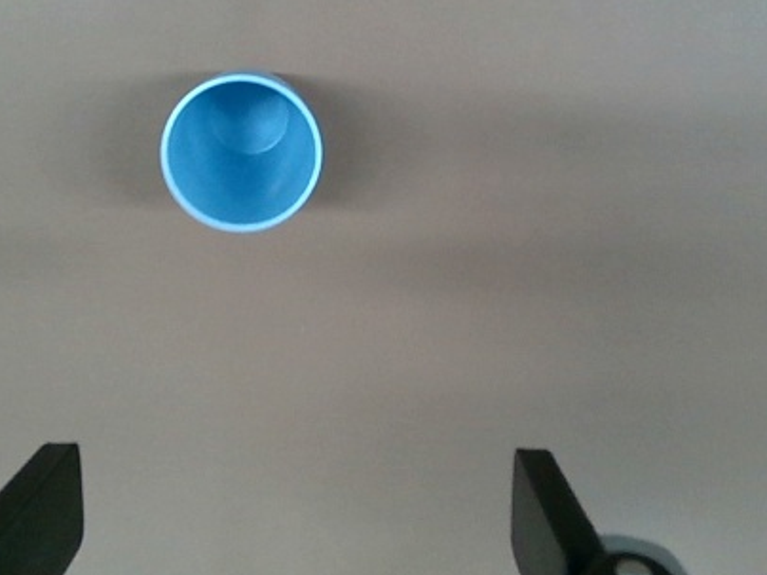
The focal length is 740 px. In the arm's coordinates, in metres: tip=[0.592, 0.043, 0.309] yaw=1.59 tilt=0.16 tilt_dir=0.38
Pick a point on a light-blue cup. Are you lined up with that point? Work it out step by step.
Light-blue cup: pixel (240, 137)
Spot straight below the gripper: (301, 202)
Error right in the picture ≈ -0.037 m
Error up in the picture ≈ 0.016 m
Picture right, in the arm's axes = (cos(yaw), sin(yaw)) = (cos(1.59), sin(1.59)) = (-0.019, 1.000)
Picture up, in the arm's axes = (-sin(yaw), cos(yaw)) = (-1.000, -0.019)
Move = error right × picture right + error up × picture up = -0.037 × (-0.019, 1.000) + 0.016 × (-1.000, -0.019) = (-0.015, -0.037) m
Goal = tip + move = (0.592, 0.043) + (-0.015, -0.037) = (0.577, 0.006) m
Distance to move = √((-0.015)² + (-0.037)²) = 0.040 m
Lined up (within 0.02 m)? 0.040 ≥ 0.02, so no
